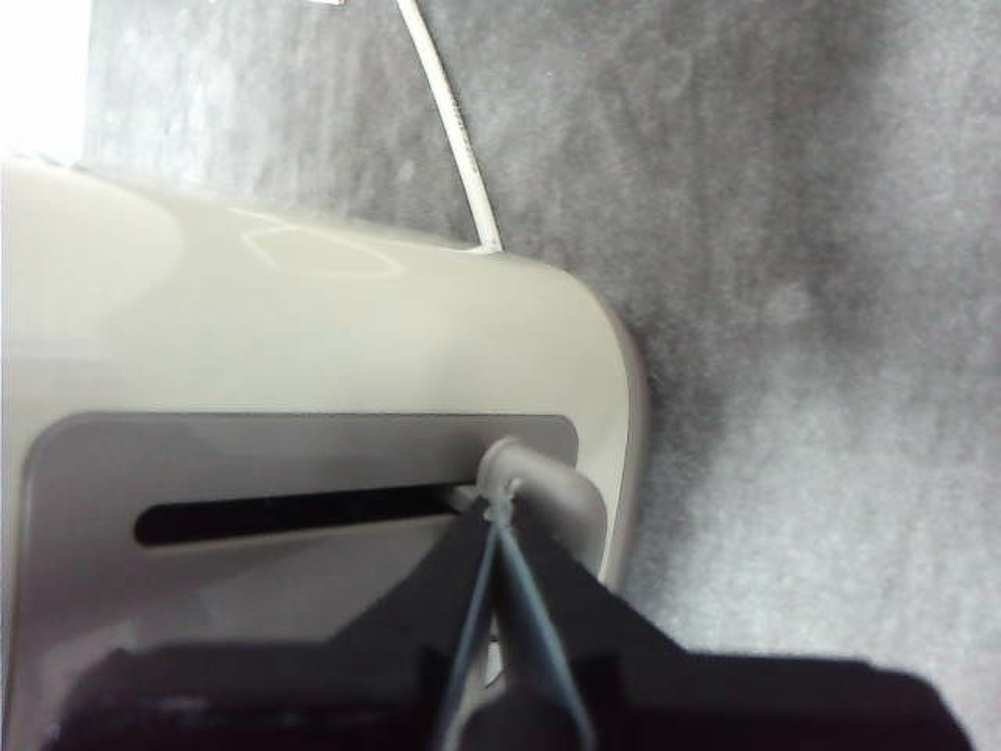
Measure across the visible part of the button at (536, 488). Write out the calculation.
Actual size ~ 3.0 cm
Opposite edges: (484, 453), (606, 535)
Size in pixels = sqrt((606 - 484)**2 + (535 - 453)**2) = 147 px
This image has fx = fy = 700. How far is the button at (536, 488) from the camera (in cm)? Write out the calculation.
Distance from the camera = focal length * actual size / size in pixels = 700 * 3.0 / 147 = 14.3 cm
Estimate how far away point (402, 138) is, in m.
0.298
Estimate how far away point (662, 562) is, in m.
0.202
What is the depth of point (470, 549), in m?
0.104
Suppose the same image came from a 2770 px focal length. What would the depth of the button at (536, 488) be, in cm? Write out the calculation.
Distance from the camera = focal length * actual size / size in pixels = 2770 * 3.0 / 147 = 56.5 cm
